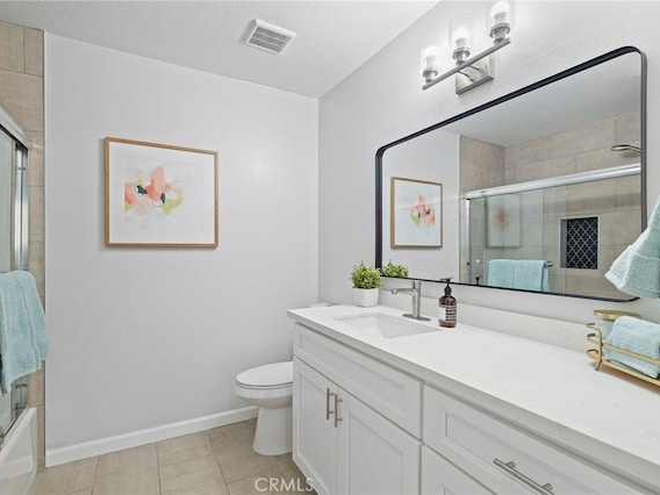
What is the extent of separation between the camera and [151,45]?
206cm

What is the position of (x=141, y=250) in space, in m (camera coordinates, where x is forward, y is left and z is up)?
(2.18, 1.15, -0.02)

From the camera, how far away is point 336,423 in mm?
1451

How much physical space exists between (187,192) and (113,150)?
0.46 m

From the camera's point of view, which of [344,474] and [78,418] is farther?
[78,418]

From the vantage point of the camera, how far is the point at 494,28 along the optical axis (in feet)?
4.50

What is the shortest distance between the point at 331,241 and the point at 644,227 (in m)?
1.79

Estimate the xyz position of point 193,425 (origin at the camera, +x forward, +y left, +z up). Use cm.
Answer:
(230, 87, -114)

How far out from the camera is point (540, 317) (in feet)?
4.28

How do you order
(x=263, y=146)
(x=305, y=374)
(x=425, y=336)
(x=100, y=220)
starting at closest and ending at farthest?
(x=425, y=336), (x=305, y=374), (x=100, y=220), (x=263, y=146)

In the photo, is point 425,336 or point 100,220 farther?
point 100,220

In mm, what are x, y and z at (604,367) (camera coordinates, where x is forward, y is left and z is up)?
(994, -745, -326)

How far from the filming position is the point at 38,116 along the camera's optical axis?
192 centimetres

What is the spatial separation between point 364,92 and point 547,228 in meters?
1.43

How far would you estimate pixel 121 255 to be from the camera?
83.8 inches

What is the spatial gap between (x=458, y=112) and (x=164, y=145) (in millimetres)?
1711

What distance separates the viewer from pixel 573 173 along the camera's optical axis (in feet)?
4.11

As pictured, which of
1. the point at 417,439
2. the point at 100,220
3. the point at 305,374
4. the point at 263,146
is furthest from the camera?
the point at 263,146

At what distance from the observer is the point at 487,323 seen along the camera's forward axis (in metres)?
1.48

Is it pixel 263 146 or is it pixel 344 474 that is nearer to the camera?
pixel 344 474

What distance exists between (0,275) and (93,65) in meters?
1.37

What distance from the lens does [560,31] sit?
1.27 meters

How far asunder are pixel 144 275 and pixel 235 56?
144cm
